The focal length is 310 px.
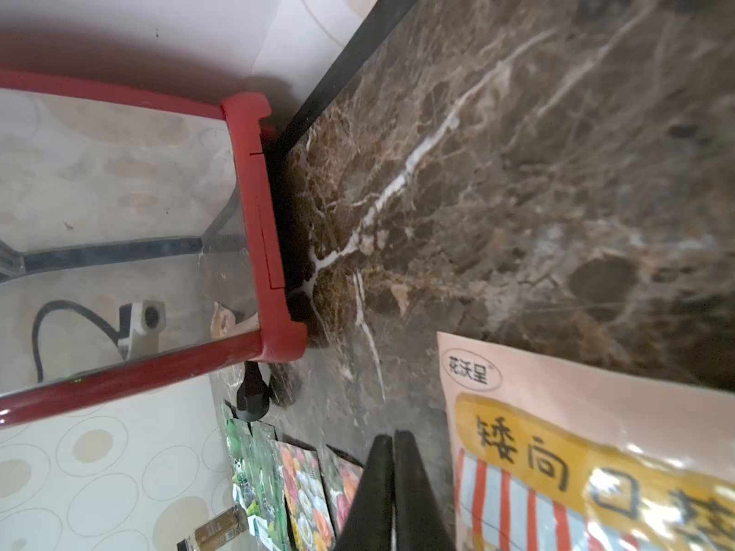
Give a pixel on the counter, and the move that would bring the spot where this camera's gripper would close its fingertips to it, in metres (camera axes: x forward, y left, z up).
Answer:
(526, 166), offset (-0.002, -0.041, 0.082)

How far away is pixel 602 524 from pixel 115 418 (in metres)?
0.877

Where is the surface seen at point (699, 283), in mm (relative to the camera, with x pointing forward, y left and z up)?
(64, -76, -2)

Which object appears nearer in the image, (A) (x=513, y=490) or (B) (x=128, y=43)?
(A) (x=513, y=490)

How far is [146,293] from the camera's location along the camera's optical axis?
17.8cm

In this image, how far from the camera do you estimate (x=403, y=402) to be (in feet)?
0.524

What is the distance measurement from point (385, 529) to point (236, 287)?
6.70 inches

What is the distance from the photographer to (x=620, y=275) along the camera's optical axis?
0.250 ft

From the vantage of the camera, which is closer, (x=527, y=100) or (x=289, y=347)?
(x=527, y=100)

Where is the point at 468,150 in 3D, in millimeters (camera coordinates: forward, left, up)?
(109, -37, 42)

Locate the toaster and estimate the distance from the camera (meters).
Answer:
(264, 214), 0.207 meters

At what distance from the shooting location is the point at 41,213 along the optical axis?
161 millimetres

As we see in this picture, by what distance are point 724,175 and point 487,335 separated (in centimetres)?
7.4

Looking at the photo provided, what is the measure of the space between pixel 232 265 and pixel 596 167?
0.634ft

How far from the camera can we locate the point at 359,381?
0.192 m

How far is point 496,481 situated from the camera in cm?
11.2

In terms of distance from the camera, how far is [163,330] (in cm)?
18.0

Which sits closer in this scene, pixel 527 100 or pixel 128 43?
pixel 527 100

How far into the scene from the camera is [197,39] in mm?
198
